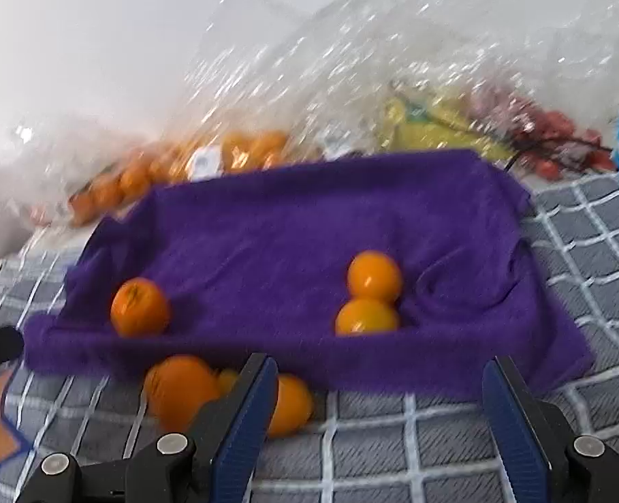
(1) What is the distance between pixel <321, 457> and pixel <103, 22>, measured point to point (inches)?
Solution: 22.8 in.
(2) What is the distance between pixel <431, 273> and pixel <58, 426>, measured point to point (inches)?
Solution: 11.2 in.
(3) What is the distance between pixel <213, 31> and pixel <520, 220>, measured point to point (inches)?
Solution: 14.4 in.
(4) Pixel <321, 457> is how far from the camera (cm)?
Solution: 19.4 cm.
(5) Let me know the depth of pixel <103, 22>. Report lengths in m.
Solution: 0.468 m.
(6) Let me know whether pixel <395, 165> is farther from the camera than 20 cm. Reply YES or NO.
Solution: YES.
